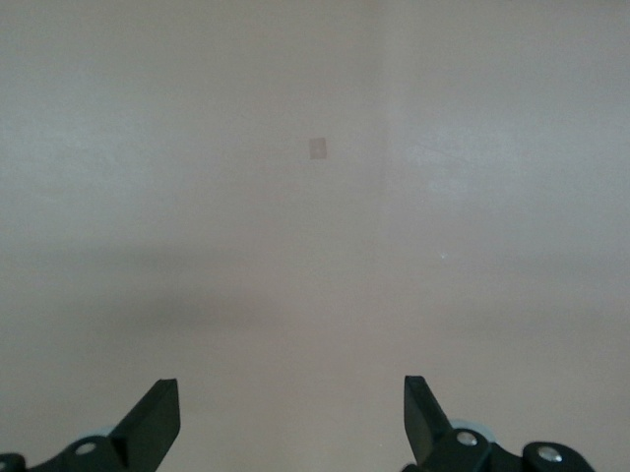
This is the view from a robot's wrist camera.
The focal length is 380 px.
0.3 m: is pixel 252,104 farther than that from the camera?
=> Yes.
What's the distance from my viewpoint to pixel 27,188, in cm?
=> Approx. 54.3 cm.
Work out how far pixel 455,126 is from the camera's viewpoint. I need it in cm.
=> Approx. 55.3 cm.
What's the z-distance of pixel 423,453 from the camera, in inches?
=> Approx. 4.7 in.
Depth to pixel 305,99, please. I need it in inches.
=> Approx. 21.3 in.
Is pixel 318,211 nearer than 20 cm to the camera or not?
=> No.
